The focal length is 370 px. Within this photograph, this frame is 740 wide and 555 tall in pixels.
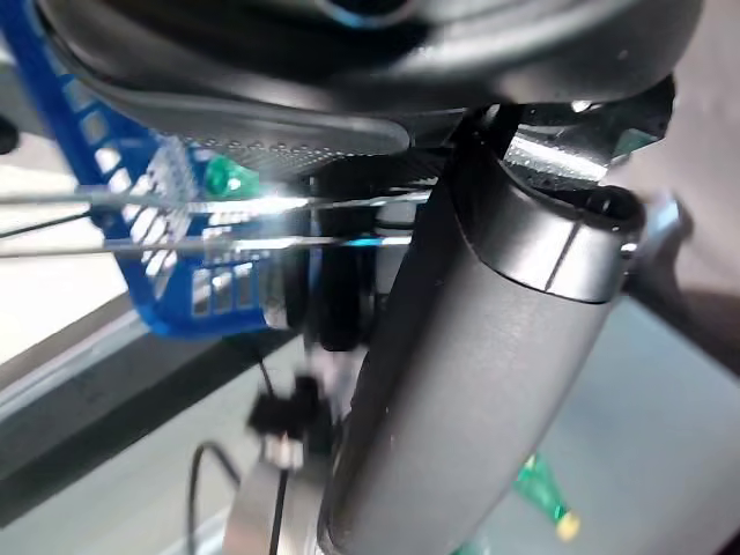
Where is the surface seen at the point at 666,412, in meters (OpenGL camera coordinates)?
(0.565, -0.268, -0.732)

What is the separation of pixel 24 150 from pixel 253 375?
24.81 inches

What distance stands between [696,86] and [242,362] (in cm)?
110.7

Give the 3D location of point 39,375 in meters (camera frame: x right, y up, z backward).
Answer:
(-0.637, -0.186, -0.701)

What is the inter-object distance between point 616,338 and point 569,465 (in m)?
0.299

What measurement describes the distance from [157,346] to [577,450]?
2.866 feet

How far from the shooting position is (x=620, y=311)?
86.3cm

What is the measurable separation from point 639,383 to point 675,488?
7.54 inches

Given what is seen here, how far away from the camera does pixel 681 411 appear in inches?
28.65

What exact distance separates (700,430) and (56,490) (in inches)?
54.26

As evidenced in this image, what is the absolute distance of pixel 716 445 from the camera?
2.253 ft

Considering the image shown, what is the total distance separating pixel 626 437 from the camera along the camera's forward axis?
28.51 inches

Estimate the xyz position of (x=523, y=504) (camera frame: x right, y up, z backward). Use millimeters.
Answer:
(271, -430, -704)

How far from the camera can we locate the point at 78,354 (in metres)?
0.711

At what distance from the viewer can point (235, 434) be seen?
86.1 cm

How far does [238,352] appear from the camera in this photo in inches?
36.52

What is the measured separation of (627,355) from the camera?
80.7cm

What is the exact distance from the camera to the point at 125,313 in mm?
747
